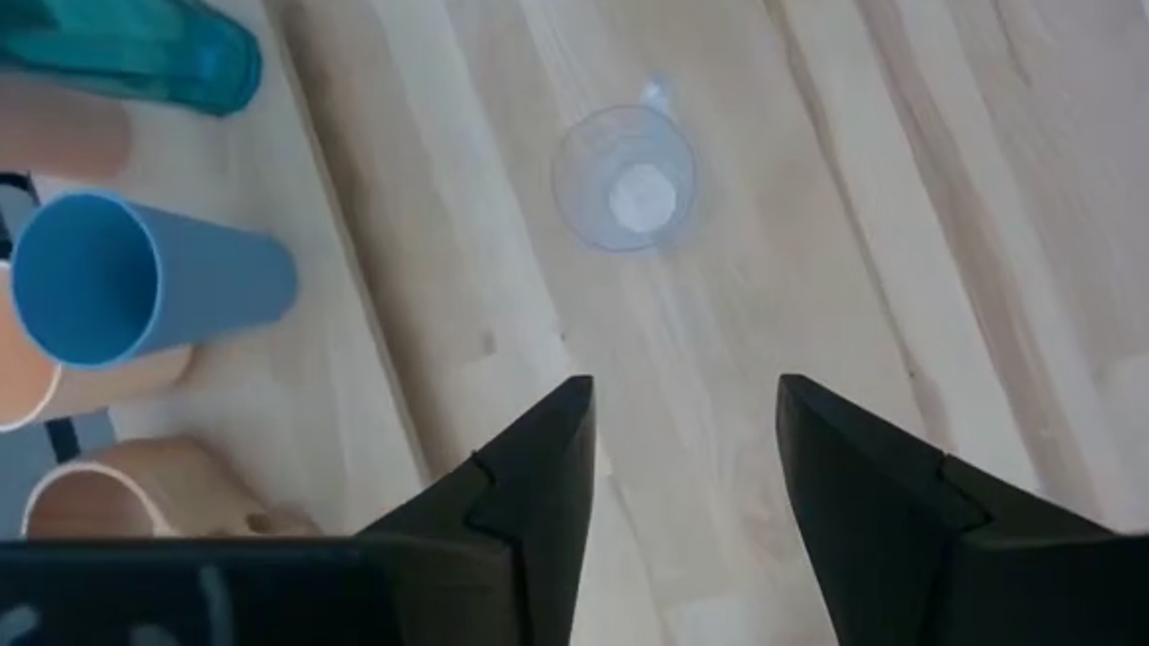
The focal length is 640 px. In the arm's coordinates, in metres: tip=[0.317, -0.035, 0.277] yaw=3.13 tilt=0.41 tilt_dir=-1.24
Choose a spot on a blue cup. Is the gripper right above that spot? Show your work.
Blue cup: pixel (142, 280)
Spot straight below the gripper: (717, 345)
Gap right in the picture: about -0.305 m
Gap up in the picture: about 0.038 m
Picture right, in the arm's axes = (cos(yaw), sin(yaw)) = (cos(3.13), sin(3.13)) = (-1.000, 0.012)
Picture up, in the arm's axes = (-sin(yaw), cos(yaw)) = (-0.012, -1.000)
Move = gap right * picture right + gap up * picture up = -0.305 * (-1.000, 0.012) + 0.038 * (-0.012, -1.000) = (0.305, -0.042) m
New position = tip + move = (0.317, -0.035) + (0.305, -0.042) = (0.622, -0.077) m
Length of the move = sqrt(0.305^2 + (-0.042)^2) = 0.308 m
Lined up (within 0.02 m)? 0.308 >= 0.02, so no
